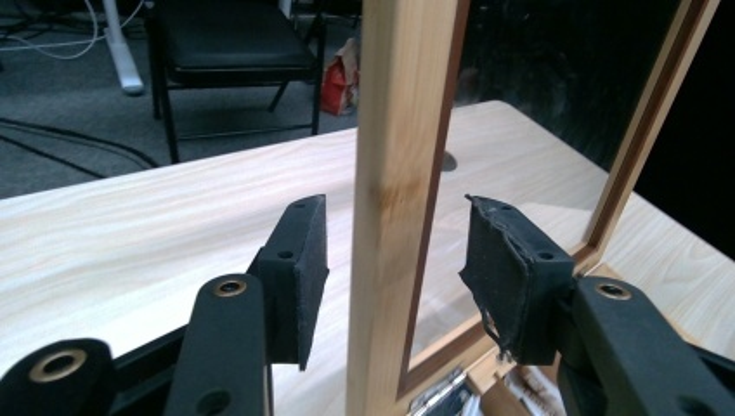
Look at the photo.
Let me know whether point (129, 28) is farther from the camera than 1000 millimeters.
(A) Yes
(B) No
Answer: (A)
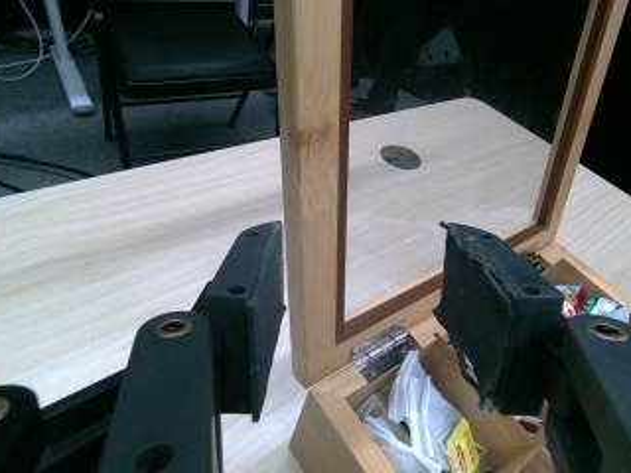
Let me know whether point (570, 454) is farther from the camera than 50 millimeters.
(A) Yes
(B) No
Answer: (A)
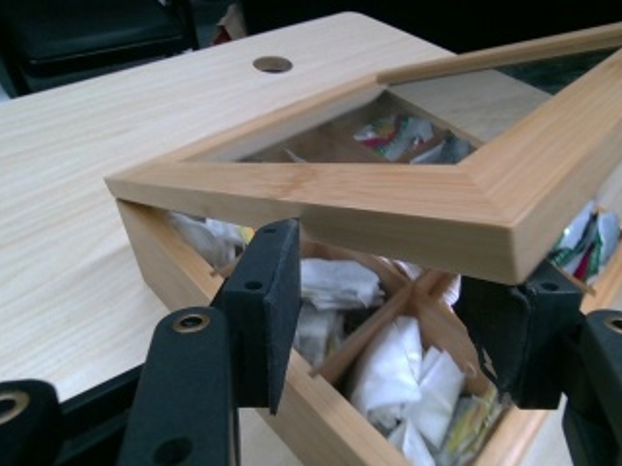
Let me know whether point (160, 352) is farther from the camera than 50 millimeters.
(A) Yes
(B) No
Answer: (A)
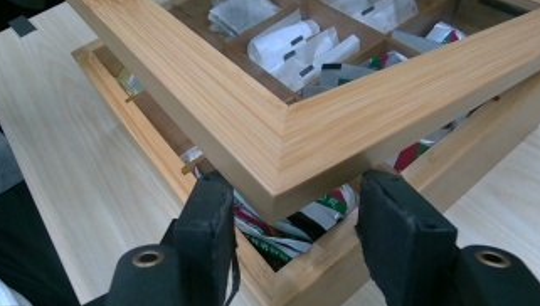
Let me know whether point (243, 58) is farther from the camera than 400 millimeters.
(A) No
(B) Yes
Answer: (A)
